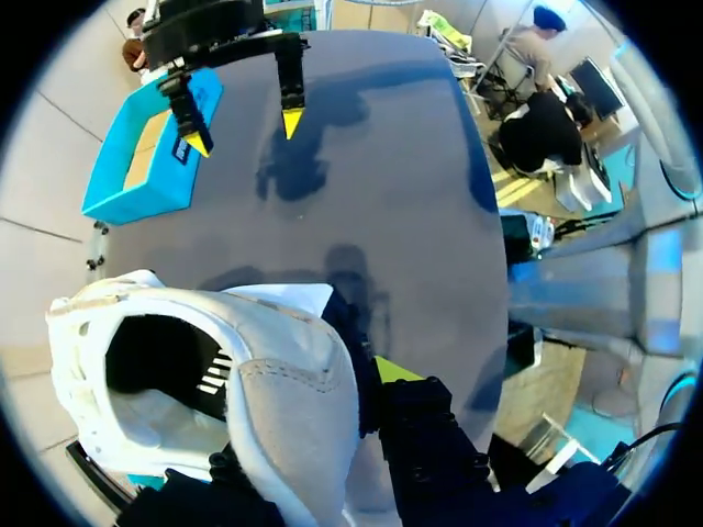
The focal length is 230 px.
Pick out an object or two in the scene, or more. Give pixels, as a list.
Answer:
- white padded shoe (275,373)

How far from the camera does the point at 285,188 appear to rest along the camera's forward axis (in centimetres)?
39.5

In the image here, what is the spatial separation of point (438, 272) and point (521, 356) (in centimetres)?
84.1

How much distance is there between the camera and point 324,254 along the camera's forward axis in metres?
0.387

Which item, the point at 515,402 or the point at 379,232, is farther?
the point at 515,402

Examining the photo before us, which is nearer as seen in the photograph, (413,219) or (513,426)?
(413,219)

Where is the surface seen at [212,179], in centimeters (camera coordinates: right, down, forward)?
(-28.2, -18.4, 39.3)

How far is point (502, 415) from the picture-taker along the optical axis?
109.7cm

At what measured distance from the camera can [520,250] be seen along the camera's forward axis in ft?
2.802

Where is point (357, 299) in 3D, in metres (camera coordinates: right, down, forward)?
(0.013, 0.050, 0.381)

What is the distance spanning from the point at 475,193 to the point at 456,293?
0.209 m

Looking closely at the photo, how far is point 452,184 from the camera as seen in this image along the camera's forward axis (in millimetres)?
407

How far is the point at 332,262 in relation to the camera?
38.6 centimetres

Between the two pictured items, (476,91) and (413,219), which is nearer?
(413,219)

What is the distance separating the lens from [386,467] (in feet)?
1.147

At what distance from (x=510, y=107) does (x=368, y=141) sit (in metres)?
1.782

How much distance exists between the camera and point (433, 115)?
424 millimetres

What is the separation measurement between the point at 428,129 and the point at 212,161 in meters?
0.473
